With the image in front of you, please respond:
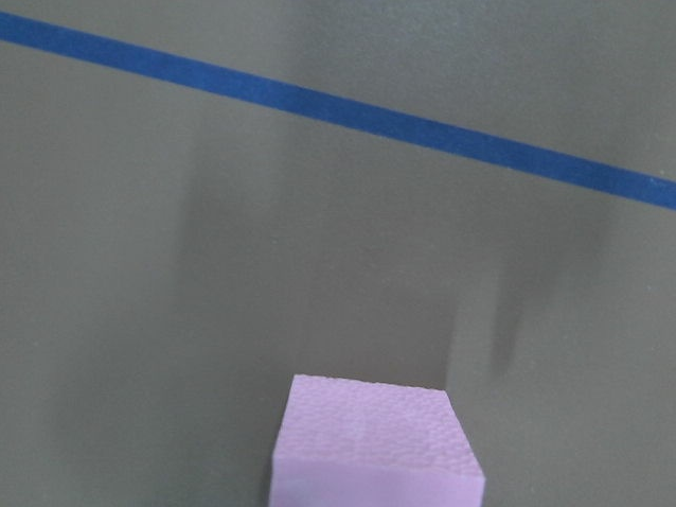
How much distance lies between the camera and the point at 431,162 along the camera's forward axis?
184 mm

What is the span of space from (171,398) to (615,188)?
19.3 cm

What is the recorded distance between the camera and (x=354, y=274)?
19.1cm

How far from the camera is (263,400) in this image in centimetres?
19.9

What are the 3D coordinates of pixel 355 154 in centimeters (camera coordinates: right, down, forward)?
(0.7, -3.7, 18.4)

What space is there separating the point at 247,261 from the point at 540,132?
12.1 centimetres

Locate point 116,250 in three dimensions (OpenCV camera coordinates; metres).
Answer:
(-0.087, -0.001, 0.191)

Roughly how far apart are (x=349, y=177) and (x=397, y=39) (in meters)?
0.05

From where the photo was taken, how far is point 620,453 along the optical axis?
201 millimetres

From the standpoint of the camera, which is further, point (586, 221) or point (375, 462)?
point (586, 221)

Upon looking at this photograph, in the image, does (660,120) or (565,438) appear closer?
(660,120)

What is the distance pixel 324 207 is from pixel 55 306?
0.376 feet

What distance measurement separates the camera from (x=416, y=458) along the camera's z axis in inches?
5.39

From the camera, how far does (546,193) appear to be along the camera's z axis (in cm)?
18.5

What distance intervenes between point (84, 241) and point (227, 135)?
0.230 ft

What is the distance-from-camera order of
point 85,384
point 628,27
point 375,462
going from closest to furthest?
point 375,462 < point 628,27 < point 85,384

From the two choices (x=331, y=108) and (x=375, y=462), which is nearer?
(x=375, y=462)

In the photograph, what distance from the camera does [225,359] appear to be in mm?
197

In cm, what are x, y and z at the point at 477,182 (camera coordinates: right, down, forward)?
(5.3, -2.7, 18.5)

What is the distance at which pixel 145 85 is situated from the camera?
18.1 centimetres

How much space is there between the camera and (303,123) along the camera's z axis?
182 millimetres

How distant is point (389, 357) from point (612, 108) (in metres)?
0.13

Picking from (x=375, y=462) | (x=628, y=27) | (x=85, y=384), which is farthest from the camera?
(x=85, y=384)
